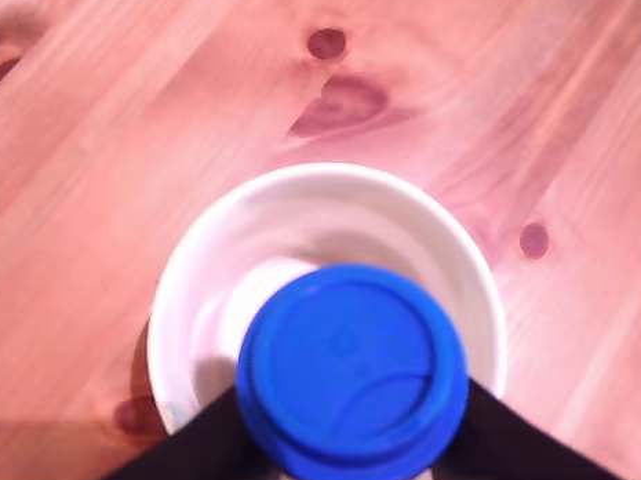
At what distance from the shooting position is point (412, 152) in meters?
0.236

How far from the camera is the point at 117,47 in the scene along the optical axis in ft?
0.767

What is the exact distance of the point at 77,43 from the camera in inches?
9.15

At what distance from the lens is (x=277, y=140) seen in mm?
232

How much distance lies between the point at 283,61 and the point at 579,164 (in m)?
0.122

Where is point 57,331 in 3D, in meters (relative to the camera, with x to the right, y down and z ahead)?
(-0.089, 0.031, 0.212)

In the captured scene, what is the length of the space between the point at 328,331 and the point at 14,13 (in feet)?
0.666

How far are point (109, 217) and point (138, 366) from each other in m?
0.053

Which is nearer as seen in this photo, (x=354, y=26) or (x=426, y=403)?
(x=426, y=403)

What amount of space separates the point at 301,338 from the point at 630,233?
0.615 ft

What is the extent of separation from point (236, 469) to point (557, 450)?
0.145 feet

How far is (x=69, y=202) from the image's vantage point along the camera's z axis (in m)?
0.221

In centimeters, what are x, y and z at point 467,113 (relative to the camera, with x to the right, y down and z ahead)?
(5.8, -4.9, 24.2)

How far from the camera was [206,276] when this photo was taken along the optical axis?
0.543 feet

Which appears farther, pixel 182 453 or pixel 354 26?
pixel 354 26

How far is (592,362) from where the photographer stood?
8.95 inches

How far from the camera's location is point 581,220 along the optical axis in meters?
0.238

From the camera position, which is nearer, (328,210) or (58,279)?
(328,210)

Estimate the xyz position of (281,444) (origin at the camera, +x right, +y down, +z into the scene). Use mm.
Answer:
(-6, 29, 90)

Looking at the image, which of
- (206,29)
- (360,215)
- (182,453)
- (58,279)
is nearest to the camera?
(182,453)

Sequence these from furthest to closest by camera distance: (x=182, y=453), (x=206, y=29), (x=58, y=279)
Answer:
(x=206, y=29)
(x=58, y=279)
(x=182, y=453)

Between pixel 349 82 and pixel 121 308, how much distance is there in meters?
0.119

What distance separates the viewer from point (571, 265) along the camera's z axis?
0.234 metres
